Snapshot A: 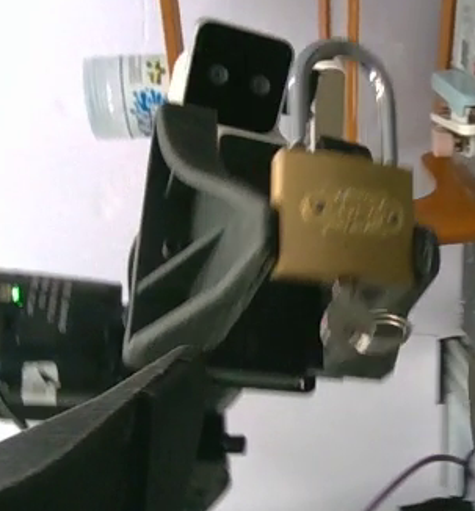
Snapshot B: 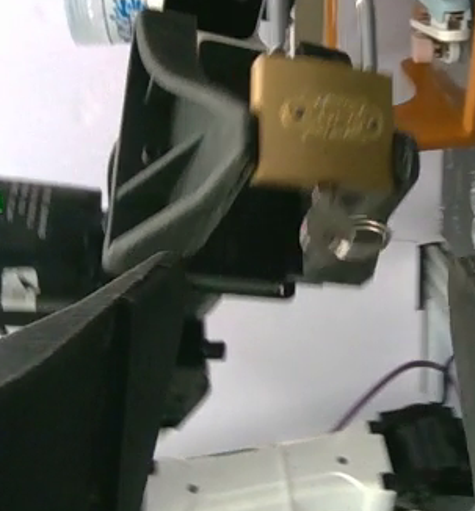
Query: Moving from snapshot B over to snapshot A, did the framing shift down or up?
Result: up
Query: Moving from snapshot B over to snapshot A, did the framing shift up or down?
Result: up
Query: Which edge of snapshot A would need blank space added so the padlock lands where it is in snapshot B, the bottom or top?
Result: bottom
